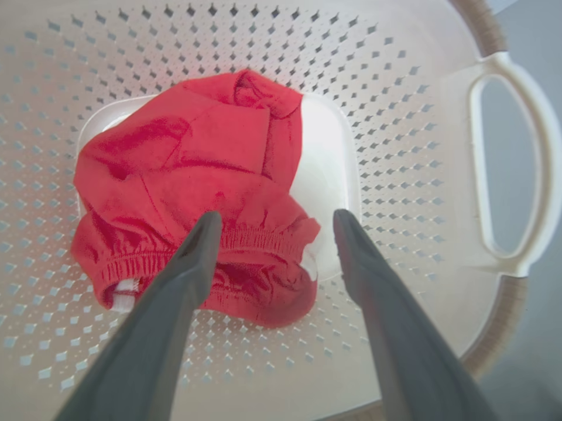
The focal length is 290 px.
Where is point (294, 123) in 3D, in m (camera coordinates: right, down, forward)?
(0.012, -0.081, 0.268)

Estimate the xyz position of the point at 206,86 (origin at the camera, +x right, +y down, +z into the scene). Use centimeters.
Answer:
(-6.1, -10.1, 23.5)

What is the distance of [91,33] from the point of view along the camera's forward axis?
6.60 inches

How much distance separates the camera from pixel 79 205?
230mm

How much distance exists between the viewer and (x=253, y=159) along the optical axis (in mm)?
246

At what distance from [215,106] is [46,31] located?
11.3 centimetres

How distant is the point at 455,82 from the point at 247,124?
15.3 cm

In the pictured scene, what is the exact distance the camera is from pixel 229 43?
0.20 metres

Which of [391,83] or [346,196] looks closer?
[391,83]

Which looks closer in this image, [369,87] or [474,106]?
[474,106]

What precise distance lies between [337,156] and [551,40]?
1.090ft

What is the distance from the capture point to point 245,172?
239 mm

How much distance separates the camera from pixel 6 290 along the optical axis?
164 millimetres

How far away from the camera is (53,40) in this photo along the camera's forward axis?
0.16 metres

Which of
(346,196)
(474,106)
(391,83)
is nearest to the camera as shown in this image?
(474,106)

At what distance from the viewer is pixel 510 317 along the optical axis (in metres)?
0.16

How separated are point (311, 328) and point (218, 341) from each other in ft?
0.23
